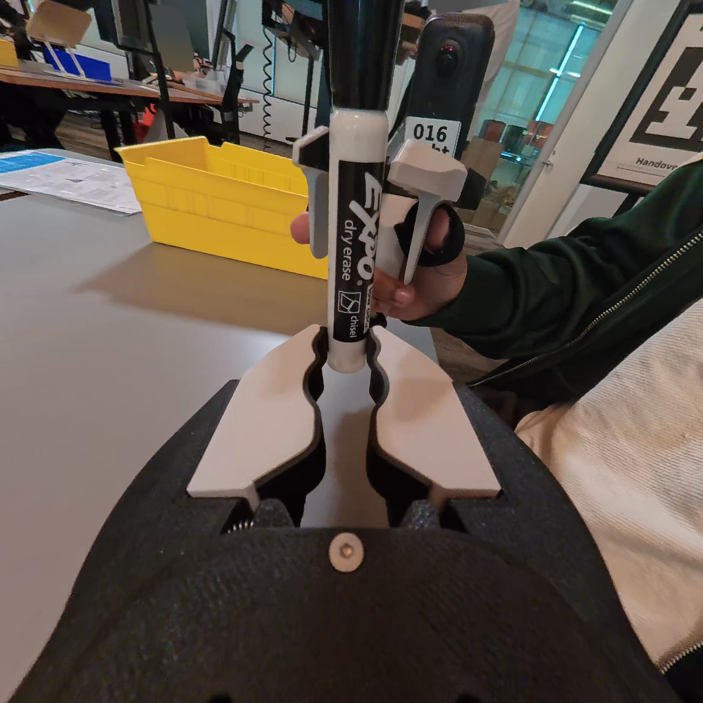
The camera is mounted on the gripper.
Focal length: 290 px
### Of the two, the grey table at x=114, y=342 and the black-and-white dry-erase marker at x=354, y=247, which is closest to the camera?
the black-and-white dry-erase marker

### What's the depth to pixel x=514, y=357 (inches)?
approx. 14.7 in

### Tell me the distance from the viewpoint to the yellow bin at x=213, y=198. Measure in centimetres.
approx. 33.8 cm

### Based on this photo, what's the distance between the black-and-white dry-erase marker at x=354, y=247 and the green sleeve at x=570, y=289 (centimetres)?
approx. 29.8 cm

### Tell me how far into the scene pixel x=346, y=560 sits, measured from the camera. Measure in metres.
approx. 0.054 m

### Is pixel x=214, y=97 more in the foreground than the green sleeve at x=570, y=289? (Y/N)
N

